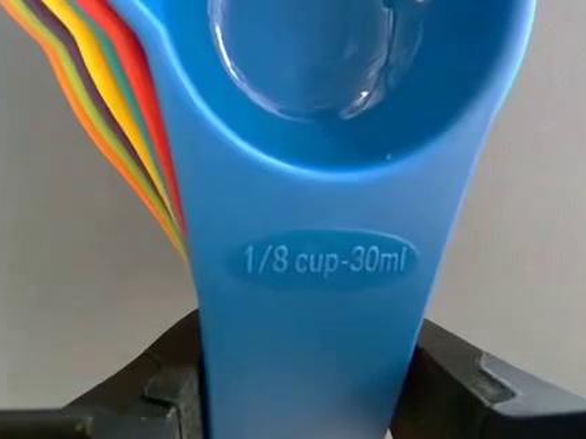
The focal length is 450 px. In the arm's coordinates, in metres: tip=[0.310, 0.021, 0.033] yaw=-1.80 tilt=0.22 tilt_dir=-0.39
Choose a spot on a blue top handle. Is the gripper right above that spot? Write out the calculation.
Blue top handle: pixel (298, 345)
Going straight down, the gripper lands at: (310, 324)
Error right in the picture ≈ -0.007 m
Error up in the picture ≈ 0.008 m (measured in the arm's xy plane; from this camera angle, the point appears below the landing spot)
Picture right, in the arm's axes = (cos(yaw), sin(yaw)) = (cos(-1.80), sin(-1.80)) = (-0.227, -0.974)
Picture up, in the arm's axes = (-sin(yaw), cos(yaw)) = (0.974, -0.227)
Move = error right · picture right + error up · picture up = -0.007 · (-0.227, -0.974) + 0.008 · (0.974, -0.227) = (0.009, 0.005) m
Goal = tip + move = (0.310, 0.021) + (0.009, 0.005) = (0.319, 0.026) m
Distance to move = √(0.009² + 0.005²) = 0.010 m
Lined up (within 0.02 m)? 0.010 < 0.02, so yes
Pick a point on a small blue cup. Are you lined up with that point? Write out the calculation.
Small blue cup: pixel (353, 56)
Going straight down, the gripper lands at: (310, 324)
Error right in the picture ≈ 0.001 m
Error up in the picture ≈ 0.054 m
Picture right, in the arm's axes = (cos(yaw), sin(yaw)) = (cos(-1.80), sin(-1.80)) = (-0.227, -0.974)
Picture up, in the arm's axes = (-sin(yaw), cos(yaw)) = (0.974, -0.227)
Move = error right · picture right + error up · picture up = 0.001 · (-0.227, -0.974) + 0.054 · (0.974, -0.227) = (0.052, -0.013) m
Goal = tip + move = (0.310, 0.021) + (0.052, -0.013) = (0.362, 0.008) m
Distance to move = √(0.052² + (-0.013)²) = 0.054 m
Lined up (within 0.02 m)? 0.054 ≥ 0.02, so no
